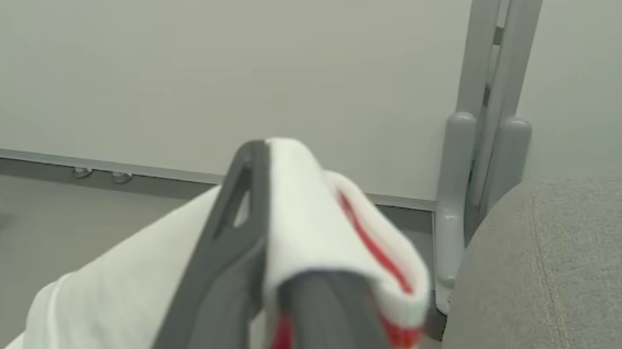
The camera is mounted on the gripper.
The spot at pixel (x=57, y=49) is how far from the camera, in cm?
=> It's roughly 82.3 centimeters from the lens.
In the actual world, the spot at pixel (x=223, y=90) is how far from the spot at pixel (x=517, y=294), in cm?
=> Around 53.4 centimeters, point to point.
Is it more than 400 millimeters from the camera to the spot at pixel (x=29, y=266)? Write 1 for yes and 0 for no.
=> 1
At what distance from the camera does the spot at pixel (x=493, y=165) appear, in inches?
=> Roughly 31.0 inches from the viewpoint.
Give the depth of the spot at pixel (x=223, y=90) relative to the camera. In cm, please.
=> It's about 81.2 centimeters away.
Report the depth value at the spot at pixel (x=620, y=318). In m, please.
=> 0.346 meters or so.
